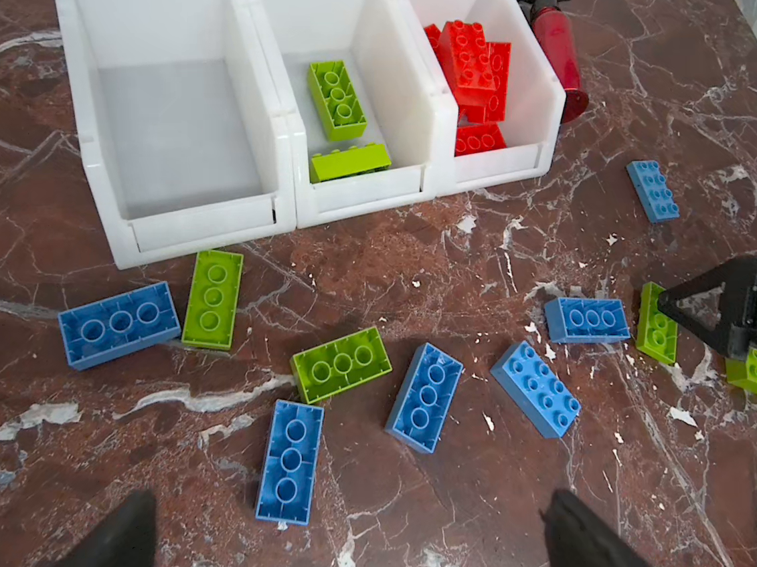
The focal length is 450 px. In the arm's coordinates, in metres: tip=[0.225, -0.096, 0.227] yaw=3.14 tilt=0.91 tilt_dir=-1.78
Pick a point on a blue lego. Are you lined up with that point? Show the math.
Blue lego: pixel (290, 459)
Spot straight below the gripper: (262, 494)
Offset right in the image ≈ 0.017 m
Offset up in the image ≈ 0.018 m
Image right, in the arm's axes = (cos(yaw), sin(yaw)) = (cos(3.14), sin(3.14)) = (-1.000, 0.002)
Image up, in the arm's axes = (-sin(yaw), cos(yaw)) = (-0.002, -1.000)
Move = offset right · image right + offset up · image up = 0.017 · (-1.000, 0.002) + 0.018 · (-0.002, -1.000) = (-0.017, -0.018) m
New position = tip + move = (0.225, -0.096) + (-0.017, -0.018) = (0.208, -0.114) m
Distance to move = √((-0.017)² + (-0.018)²) = 0.025 m
Lined up (within 0.02 m)? 0.025 ≥ 0.02, so no
